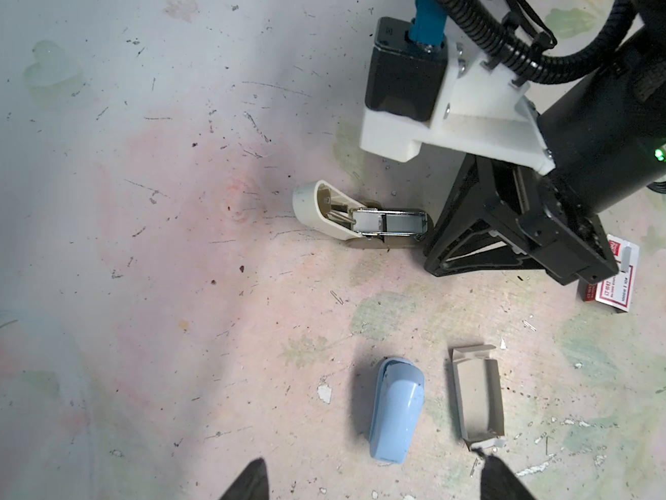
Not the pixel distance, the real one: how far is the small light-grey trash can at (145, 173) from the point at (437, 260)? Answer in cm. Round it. No small light-grey trash can in view, so I can't say.
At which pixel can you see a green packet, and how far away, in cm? I don't see a green packet.
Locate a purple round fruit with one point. I can't answer that: there isn't a purple round fruit in the photo.
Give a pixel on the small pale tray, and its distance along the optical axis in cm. (476, 399), 23 centimetres
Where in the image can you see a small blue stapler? (396, 410)
